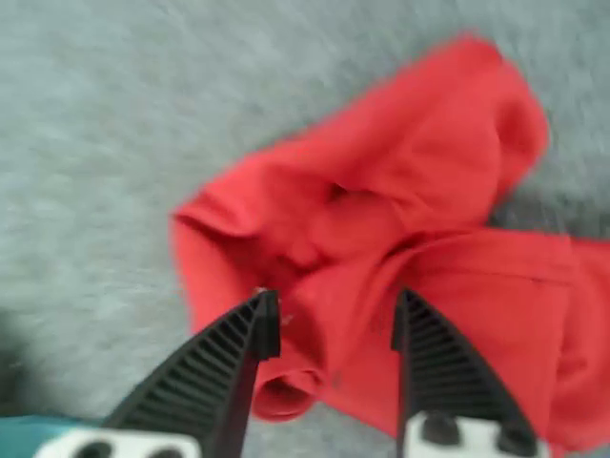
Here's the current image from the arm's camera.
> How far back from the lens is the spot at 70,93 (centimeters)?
20.8 cm.
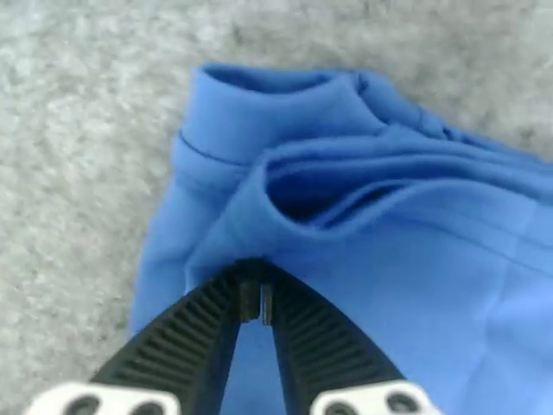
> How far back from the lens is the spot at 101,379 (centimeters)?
8.1 cm.
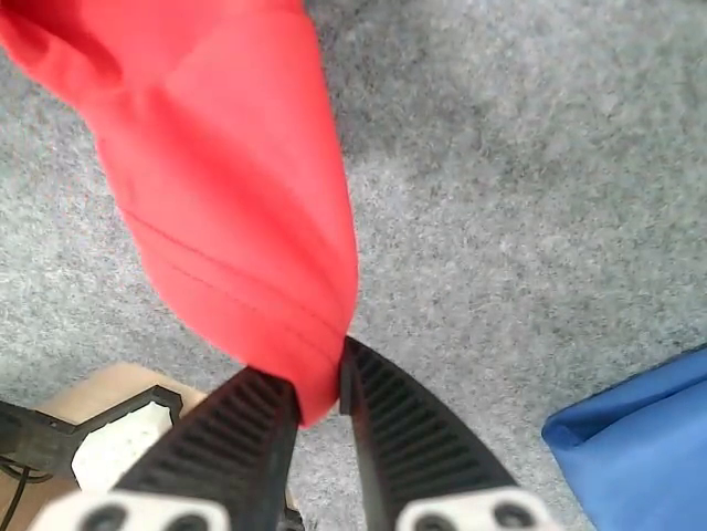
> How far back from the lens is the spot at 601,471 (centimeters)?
22.3 cm.
